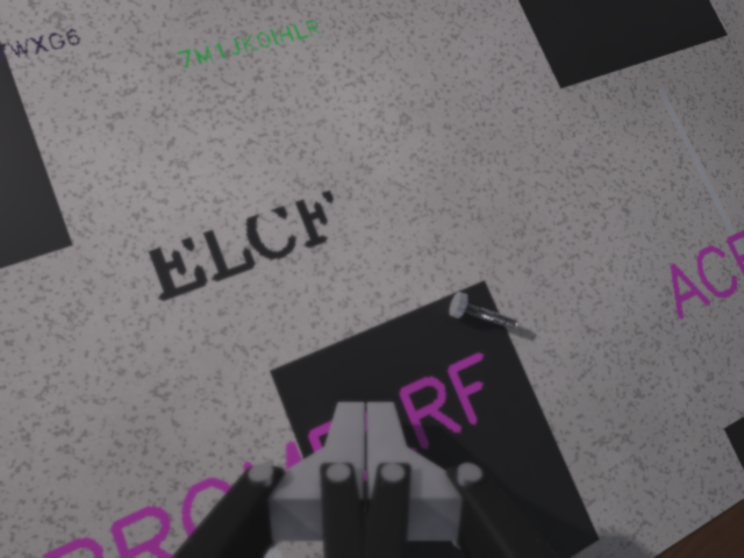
EE-frame delta to the bolt (centimetres; positive means right and down and forward):
(+3.2, -2.1, +2.0)
the point at 21,68 target offset from the jaw tips (centimetres; count right and down and forward as positive):
(-9.3, -8.5, +4.0)
lateral move to align with the point at 65,174 (centimetres; count right as positive):
-7.9
